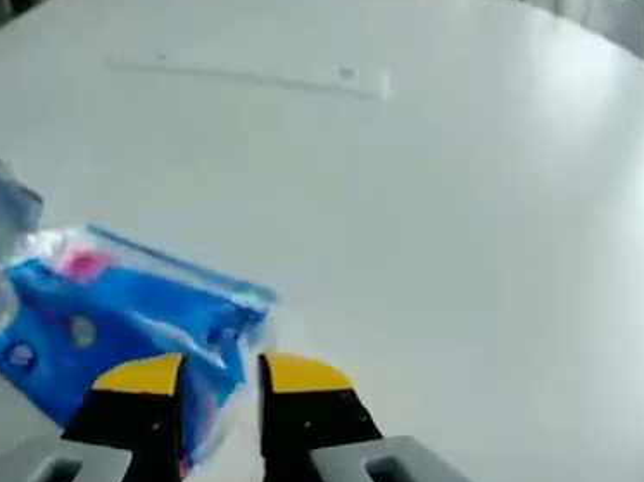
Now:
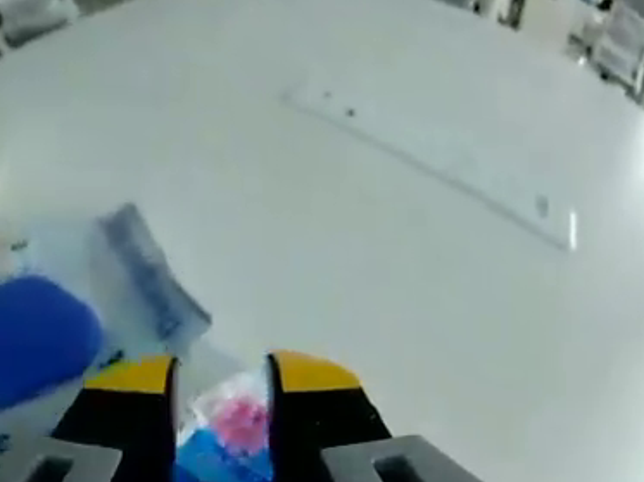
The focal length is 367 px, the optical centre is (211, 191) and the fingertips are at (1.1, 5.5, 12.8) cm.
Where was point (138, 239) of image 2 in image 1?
out of view
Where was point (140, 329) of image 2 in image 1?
[5, 228]
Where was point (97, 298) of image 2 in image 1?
out of view
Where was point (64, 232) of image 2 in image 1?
out of view
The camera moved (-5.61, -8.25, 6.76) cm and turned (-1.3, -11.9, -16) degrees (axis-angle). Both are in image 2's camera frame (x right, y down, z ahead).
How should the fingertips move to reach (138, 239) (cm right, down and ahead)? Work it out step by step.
Match in image 1: out of view, so can't triangulate
Estimated depth ≈ 20.3 cm
Right of the camera = (x - centre x) × depth / focal length = (138 - 211) × 20.3 / 367 = -4.0 cm
Down from the camera = (y - centre y) × depth / focal length = (239 - 191) × 20.3 / 367 = 2.7 cm
Offset = (right, down, depth) - fingertips = (-4.0, 2.7, 20.3) - (1.1, 5.5, 12.8) = (-5.1, -2.8, 7.5) cm
Between the fingers? no
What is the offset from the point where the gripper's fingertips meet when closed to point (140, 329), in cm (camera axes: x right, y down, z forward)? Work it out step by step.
Match in image 1: (5, 228)
Lens distortion: too large to triangulate
Estimated depth ≈ 17.4 cm
Right of the camera ≈ -3.6 cm
Down from the camera ≈ 7.0 cm
Offset = (right, down, depth) - fingertips = (-3.6, 7.0, 17.4) - (1.1, 5.5, 12.8) = (-4.7, 1.5, 4.6) cm
Between the fingers? no
